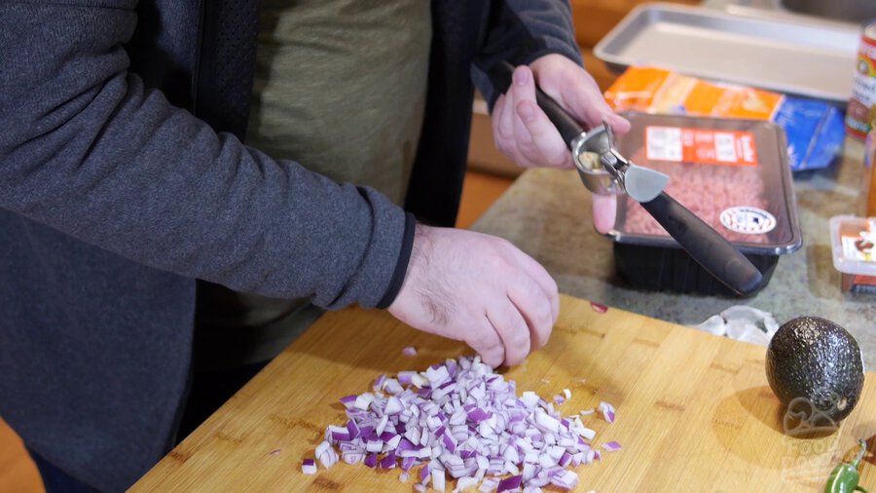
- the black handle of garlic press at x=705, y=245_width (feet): 0.1
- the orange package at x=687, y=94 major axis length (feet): 0.6
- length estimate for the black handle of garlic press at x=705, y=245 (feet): 0.3
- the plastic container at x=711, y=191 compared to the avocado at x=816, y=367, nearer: avocado
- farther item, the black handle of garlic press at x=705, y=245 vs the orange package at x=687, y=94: orange package
